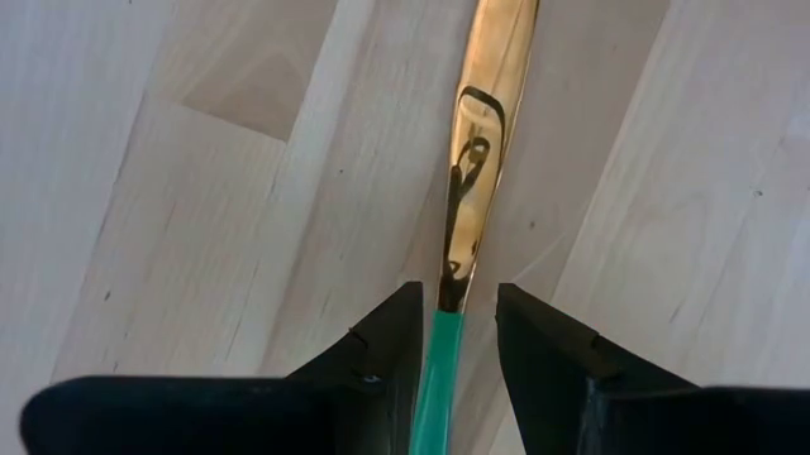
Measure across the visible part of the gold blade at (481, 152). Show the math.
Actual size ≈ 1.7 cm
Edges: (450, 146), (504, 158)
Size in pixels = √((504 − 450)² + (158 − 146)²) = 55 px
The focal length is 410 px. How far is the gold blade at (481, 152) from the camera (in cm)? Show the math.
Depth = focal length × actual size ÷ size in pixels = 410 × 1.7 ÷ 55 = 12.7 cm
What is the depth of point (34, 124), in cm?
13.4
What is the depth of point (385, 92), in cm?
13.1
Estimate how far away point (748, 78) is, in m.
0.127
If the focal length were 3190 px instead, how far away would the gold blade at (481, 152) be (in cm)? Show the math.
Depth = focal length × actual size ÷ size in pixels = 3190 × 1.7 ÷ 55 = 98.6 cm
